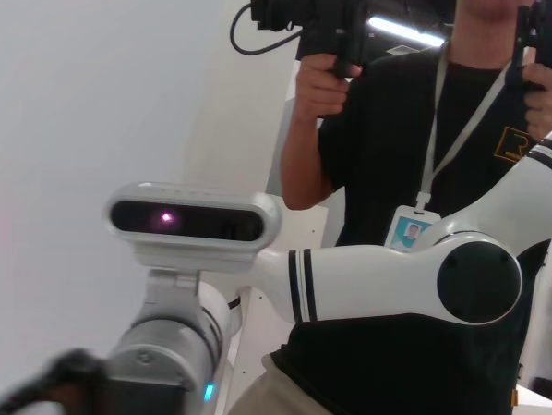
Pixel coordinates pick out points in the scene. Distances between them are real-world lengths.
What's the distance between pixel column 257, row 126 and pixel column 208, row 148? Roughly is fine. ~15 cm
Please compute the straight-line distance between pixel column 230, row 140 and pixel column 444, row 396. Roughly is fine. ~95 cm
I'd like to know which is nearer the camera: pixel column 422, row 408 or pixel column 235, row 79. pixel column 422, row 408
